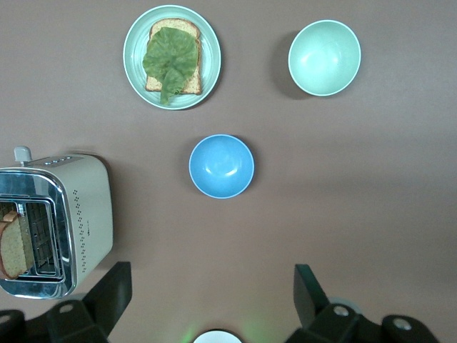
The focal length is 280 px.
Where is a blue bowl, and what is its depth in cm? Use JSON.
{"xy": [221, 166], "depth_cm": 61.1}
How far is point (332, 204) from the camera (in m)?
0.635
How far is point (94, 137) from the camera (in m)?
0.623
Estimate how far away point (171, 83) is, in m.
0.552
